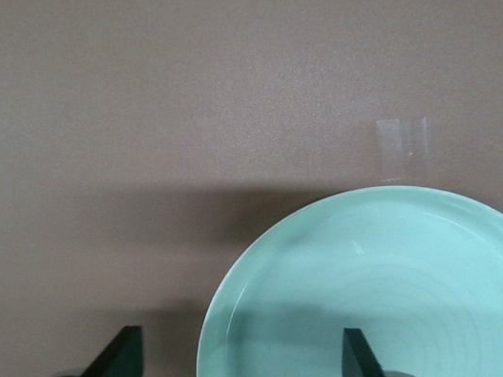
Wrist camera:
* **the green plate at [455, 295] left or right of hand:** Right.
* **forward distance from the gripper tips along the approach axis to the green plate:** 2 centimetres.
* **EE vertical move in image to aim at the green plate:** Up.
